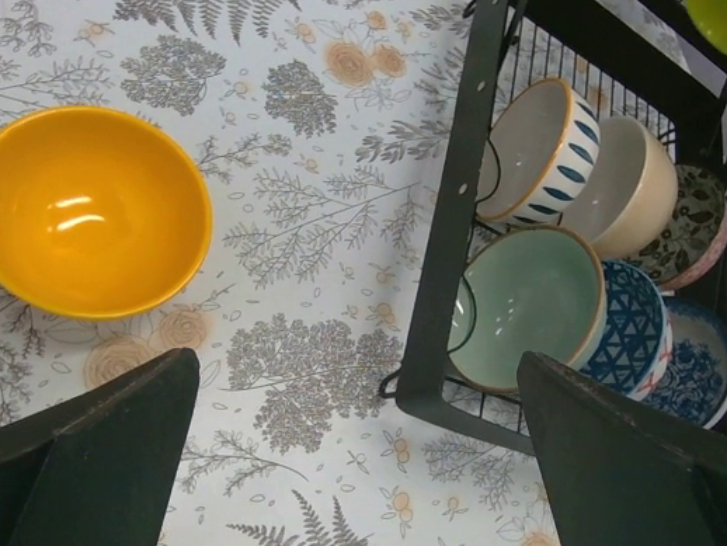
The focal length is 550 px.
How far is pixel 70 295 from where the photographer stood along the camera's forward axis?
0.946 ft

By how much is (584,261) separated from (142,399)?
0.297 metres

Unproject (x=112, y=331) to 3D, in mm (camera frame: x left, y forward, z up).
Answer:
(143, 311, -34)

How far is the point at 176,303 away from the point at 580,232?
29.1cm

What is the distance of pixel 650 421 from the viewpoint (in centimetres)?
9.2

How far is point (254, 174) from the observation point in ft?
1.245

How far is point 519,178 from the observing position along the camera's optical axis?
1.408 feet

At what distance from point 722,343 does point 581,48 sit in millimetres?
318

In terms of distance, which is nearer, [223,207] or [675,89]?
[223,207]

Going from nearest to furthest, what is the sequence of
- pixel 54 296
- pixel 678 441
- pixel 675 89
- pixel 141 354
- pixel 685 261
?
pixel 678 441 < pixel 54 296 < pixel 141 354 < pixel 685 261 < pixel 675 89

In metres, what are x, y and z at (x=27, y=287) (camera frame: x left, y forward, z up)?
(0.167, 0.270, -0.007)

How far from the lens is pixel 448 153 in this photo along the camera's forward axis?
1.399 ft

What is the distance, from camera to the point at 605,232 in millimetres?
391

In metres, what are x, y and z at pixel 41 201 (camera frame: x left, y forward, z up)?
(0.169, 0.288, 0.037)

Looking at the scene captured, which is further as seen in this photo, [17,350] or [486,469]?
[486,469]

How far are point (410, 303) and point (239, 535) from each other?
19.4 cm

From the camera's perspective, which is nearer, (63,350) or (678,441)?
(678,441)

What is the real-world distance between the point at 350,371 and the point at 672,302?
10.04 inches

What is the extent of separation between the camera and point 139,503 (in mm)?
111

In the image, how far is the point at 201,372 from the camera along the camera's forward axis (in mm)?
328

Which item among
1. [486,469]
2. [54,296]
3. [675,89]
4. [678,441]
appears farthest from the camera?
[675,89]

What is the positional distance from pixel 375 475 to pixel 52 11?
359 mm

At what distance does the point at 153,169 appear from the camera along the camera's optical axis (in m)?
0.300
